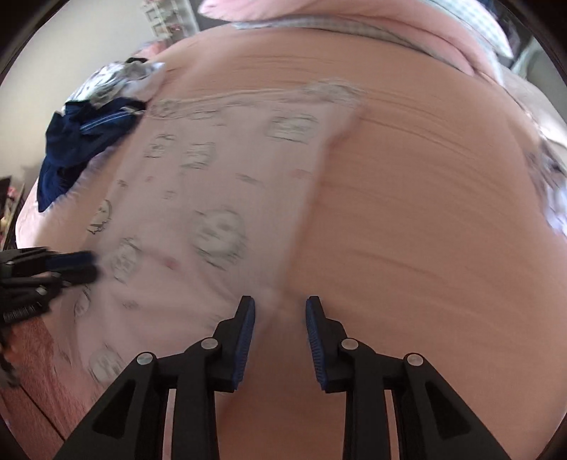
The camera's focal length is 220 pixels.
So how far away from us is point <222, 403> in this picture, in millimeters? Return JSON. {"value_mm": 89}
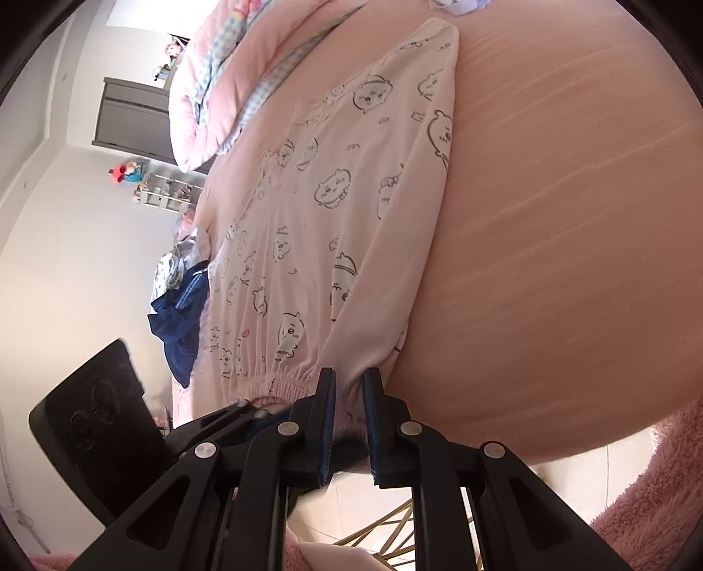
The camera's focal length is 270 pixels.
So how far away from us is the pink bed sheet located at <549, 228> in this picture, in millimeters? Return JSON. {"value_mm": 83}
